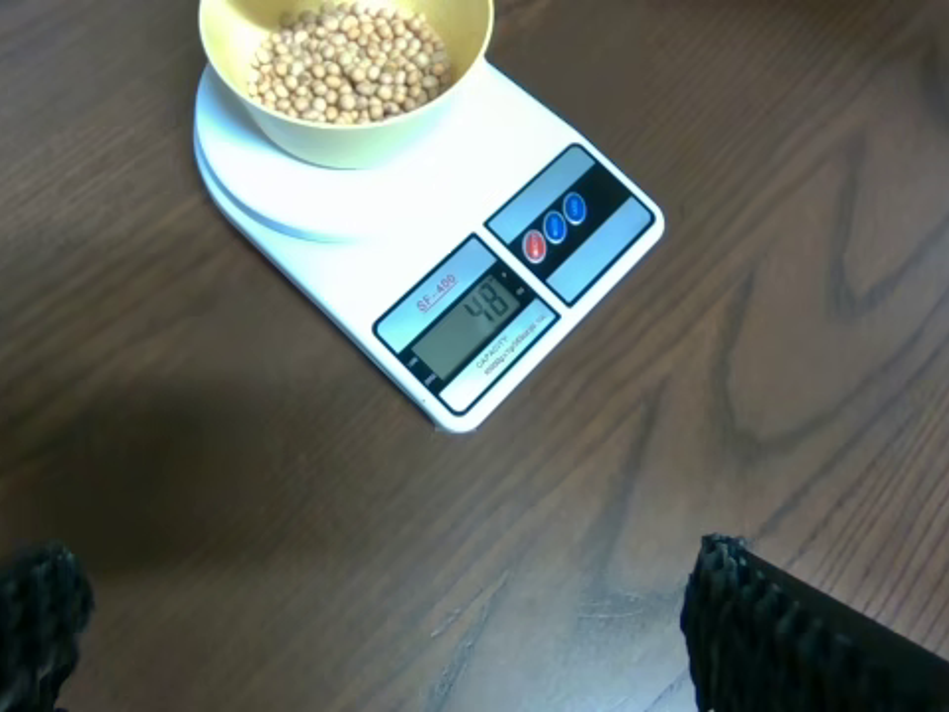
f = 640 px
Tell me the sideways offset of the white kitchen scale at (548, 258) relative to the end effector. Answer in mm. Right: 72 mm.
I need the approach-axis distance from the fingertips to the white kitchen scale at (548, 258). Answer in mm. 214 mm.
